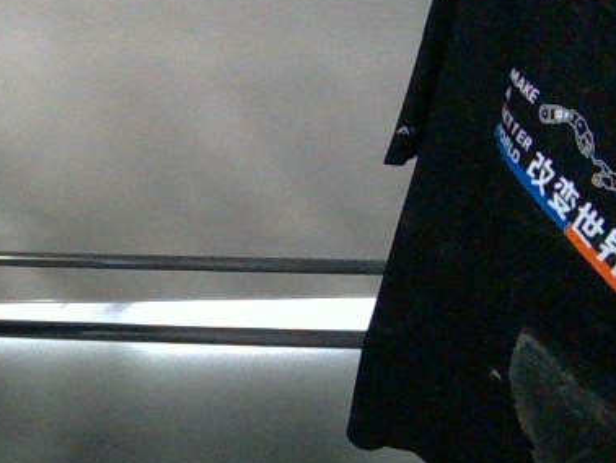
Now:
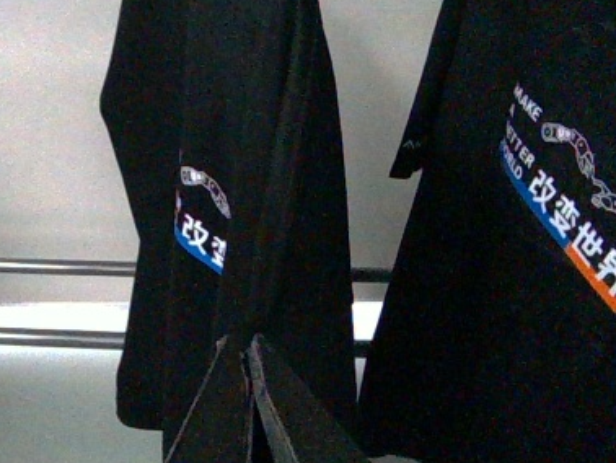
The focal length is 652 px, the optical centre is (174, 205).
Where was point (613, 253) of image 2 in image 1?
[615, 233]
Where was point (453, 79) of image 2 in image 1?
[451, 64]
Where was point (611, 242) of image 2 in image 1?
[613, 221]
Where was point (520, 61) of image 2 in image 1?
[516, 43]
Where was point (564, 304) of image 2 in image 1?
[564, 287]
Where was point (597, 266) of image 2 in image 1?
[598, 247]
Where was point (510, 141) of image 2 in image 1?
[507, 124]
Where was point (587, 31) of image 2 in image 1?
[586, 11]
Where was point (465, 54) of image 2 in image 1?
[462, 39]
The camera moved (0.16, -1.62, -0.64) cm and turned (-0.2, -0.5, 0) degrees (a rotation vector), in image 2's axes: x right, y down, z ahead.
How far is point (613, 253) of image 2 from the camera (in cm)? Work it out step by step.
Same point in image 1: (615, 233)
Lens distortion: small
Corrected for the turn = (615, 233) rotated by (0.2, 0.5, 0) degrees = (623, 231)
Parallax in y = 231 - 253 = -22 px
Pixels from centre = 231 - 205 = 26 px
Depth = (focal length * move down - pixels from centre * move ahead) / parallax = (652 * (-1.62) - 26 * (-0.64)) / (-22) = (-1056.24 - (-16.64)) / (-22) = -1039.6 / (-22) = 47.3 cm
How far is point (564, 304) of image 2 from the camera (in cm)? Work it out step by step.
Same point in image 1: (564, 287)
Lens distortion: small
Corrected for the turn = (564, 287) rotated by (0.2, 0.5, 0) degrees = (572, 285)
Parallax in y = 285 - 304 = -19 px
Pixels from centre = 285 - 205 = 80 px
Depth = (focal length * move down - pixels from centre * move ahead) / parallax = (652 * (-1.62) - 80 * (-0.64)) / (-19) = (-1056.24 - (-51.2)) / (-19) = -1005.04 / (-19) = 52.9 cm
